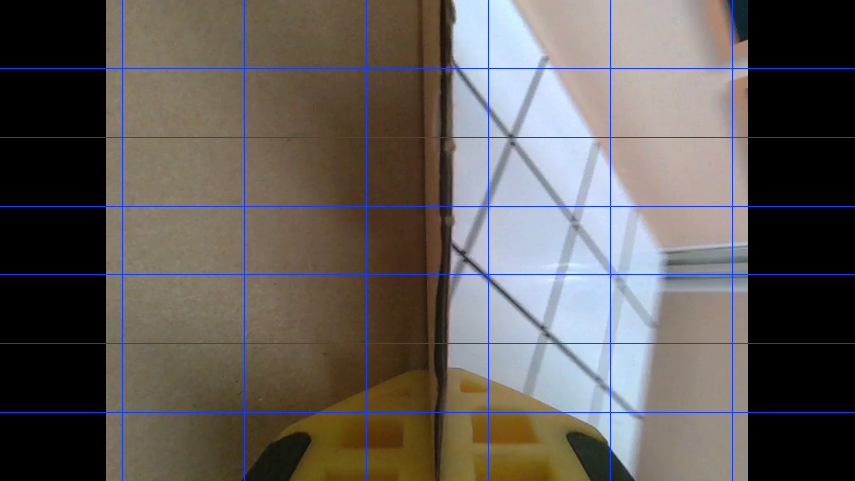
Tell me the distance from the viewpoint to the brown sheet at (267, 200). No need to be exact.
approx. 6 inches
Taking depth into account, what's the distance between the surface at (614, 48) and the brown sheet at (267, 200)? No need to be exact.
approx. 12 inches
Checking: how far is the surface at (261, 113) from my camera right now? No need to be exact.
approx. 6 inches
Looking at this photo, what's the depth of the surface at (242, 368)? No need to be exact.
approx. 6 inches
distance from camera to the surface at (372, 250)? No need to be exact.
approx. 8 inches
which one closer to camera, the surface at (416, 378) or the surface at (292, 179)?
the surface at (416, 378)
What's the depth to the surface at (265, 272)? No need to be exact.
approx. 6 inches
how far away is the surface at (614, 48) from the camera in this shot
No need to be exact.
approx. 13 inches
